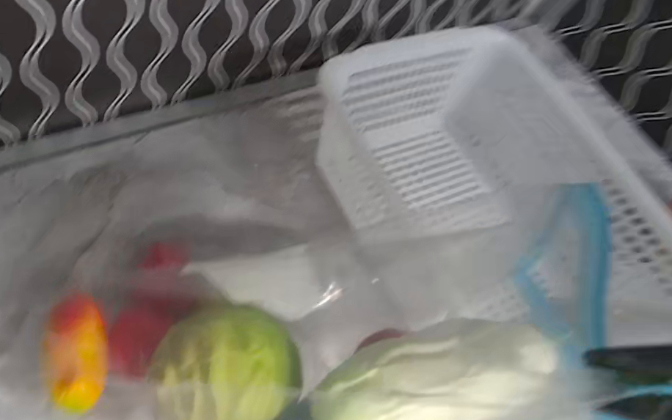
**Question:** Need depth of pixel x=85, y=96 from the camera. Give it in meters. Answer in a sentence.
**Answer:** Seen from the camera, pixel x=85, y=96 lies at a depth of 0.448 m.

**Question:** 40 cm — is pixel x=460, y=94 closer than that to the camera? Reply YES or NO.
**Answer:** NO

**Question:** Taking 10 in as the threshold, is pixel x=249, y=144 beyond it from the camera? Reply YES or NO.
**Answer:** YES

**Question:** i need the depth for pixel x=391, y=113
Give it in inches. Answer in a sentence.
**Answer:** From the viewpoint of this photo, pixel x=391, y=113 is 23.4 in away.

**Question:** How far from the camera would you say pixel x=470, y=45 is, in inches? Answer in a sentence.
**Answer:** Seen from the camera, pixel x=470, y=45 lies at a depth of 23.5 in.

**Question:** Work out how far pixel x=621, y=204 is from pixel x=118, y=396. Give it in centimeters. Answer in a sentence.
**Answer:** The distance of pixel x=621, y=204 from pixel x=118, y=396 is about 49.8 cm.

